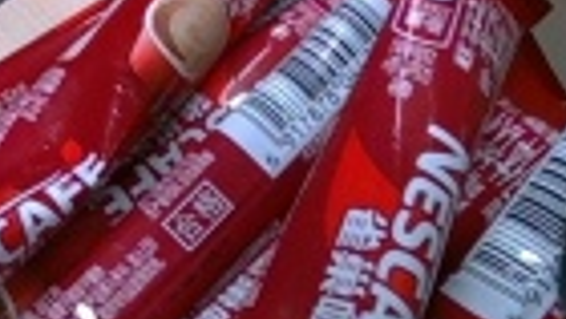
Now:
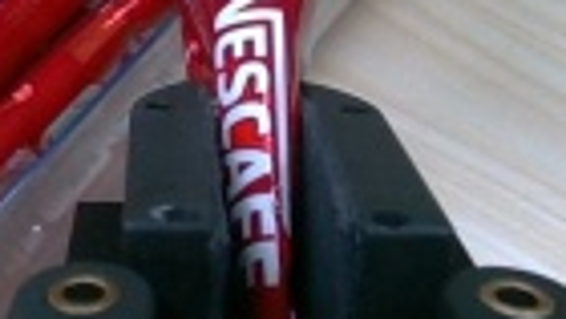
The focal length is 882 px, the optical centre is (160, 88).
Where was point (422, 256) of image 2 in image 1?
on the gripper
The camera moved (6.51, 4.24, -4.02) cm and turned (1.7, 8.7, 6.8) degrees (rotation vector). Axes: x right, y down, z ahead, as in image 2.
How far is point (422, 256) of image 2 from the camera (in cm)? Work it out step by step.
Match in image 1: it moves with the camera, so can't triangulate
Depth by eye ≈ 7.1 cm
